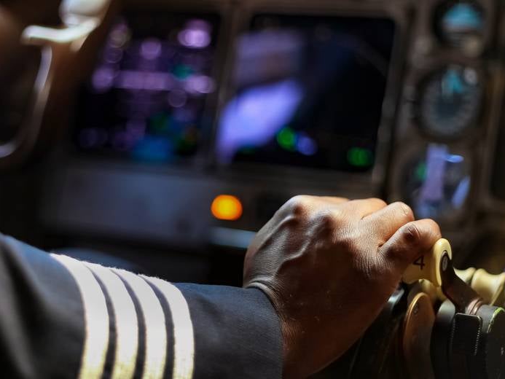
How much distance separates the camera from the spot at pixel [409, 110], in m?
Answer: 1.34
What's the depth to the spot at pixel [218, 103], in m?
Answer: 1.43
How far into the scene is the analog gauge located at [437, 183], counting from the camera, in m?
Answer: 1.32
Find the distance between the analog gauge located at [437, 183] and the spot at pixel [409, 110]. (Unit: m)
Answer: 0.08
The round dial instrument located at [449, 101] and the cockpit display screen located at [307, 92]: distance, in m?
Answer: 0.16
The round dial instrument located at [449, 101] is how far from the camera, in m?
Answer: 1.32
